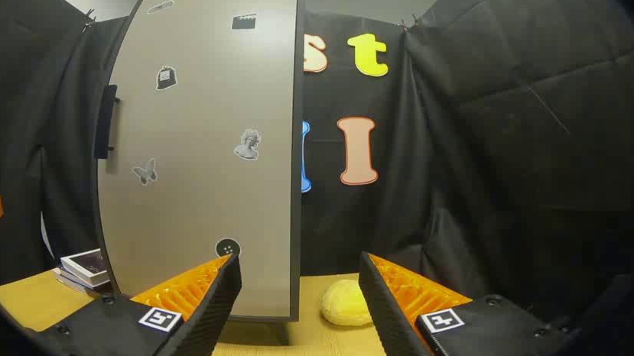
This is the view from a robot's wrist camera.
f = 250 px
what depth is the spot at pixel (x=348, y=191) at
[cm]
110.0 centimeters

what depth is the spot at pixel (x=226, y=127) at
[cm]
35.8 centimeters

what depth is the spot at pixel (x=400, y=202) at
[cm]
101.0 centimeters

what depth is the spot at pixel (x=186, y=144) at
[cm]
34.9 centimeters

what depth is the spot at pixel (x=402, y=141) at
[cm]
100.2 centimeters

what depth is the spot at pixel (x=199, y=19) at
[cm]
33.4 centimeters

